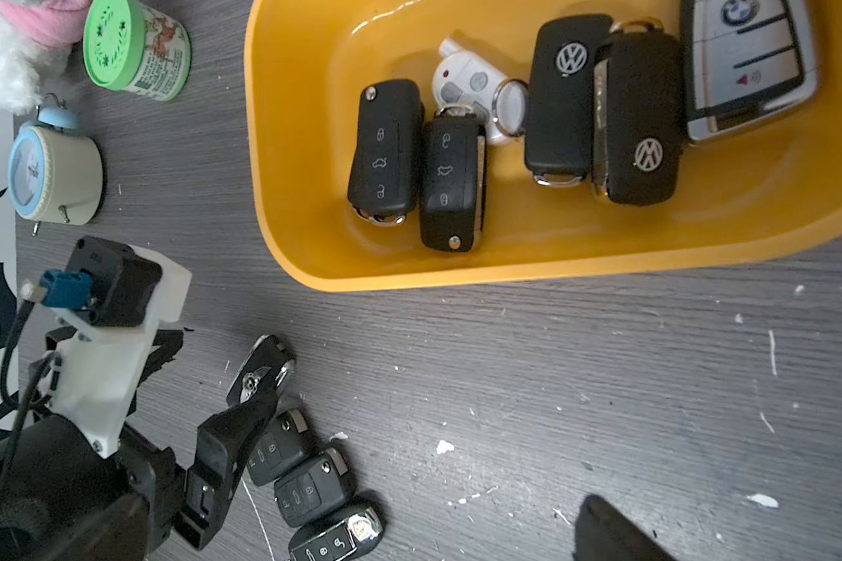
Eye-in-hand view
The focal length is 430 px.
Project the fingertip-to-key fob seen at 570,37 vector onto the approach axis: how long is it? about 151 mm
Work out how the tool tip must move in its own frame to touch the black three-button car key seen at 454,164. right: 38 mm; up: 34 mm; forward: 152 mm
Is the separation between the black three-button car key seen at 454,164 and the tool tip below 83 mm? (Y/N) N
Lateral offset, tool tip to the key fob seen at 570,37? right: 85 mm
